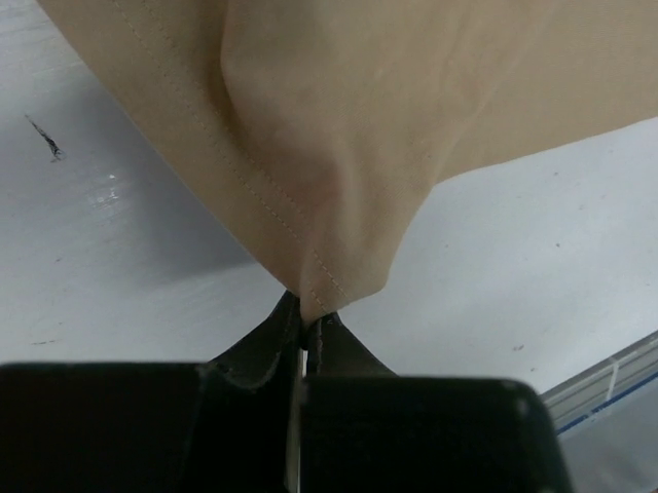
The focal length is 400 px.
Prompt: Looking at this photo, what's the depth of the spot at (122,233)? Answer in cm. Roughly is fine. Spell it out.
Response: fourteen centimetres

Prompt: Which is at a greater distance from the camera, the spot at (25,154) or the spot at (615,374)?
Response: the spot at (615,374)

Prompt: What depth would a depth sensor at the camera report for the spot at (68,131)? Answer in cm. Roughly is fine. Spell it out.
Response: twelve centimetres

Prompt: Could you work out the distance between the spot at (25,154) and the spot at (233,279)? Answer in cm. Roughly is fine. Spell it out.
Response: eight centimetres

Prompt: How far away from the viewer does the spot at (233,279) sit? Answer in cm. Roughly is fine. Spell it out.
Response: sixteen centimetres

